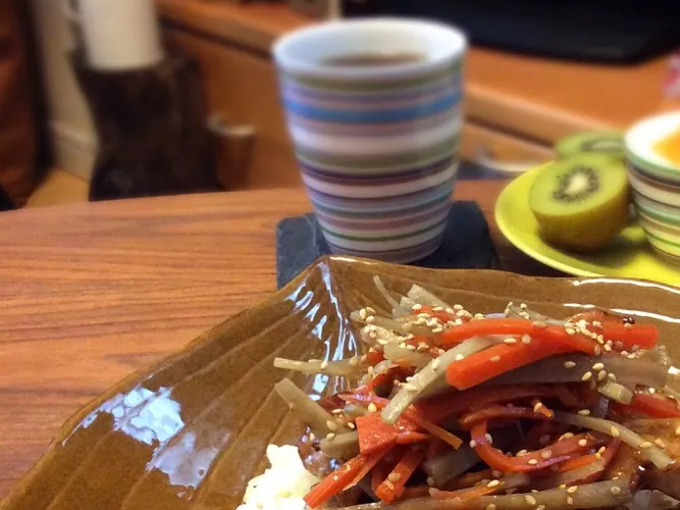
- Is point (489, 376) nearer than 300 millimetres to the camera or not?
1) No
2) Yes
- 1)
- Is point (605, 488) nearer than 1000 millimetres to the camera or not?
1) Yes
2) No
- 1)
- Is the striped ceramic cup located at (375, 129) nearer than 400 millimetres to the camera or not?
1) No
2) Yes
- 1)
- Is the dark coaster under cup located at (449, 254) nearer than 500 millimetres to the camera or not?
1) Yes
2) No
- 2)
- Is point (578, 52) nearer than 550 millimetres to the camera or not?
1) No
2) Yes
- 1)
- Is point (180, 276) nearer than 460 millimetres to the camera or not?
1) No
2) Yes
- 1)
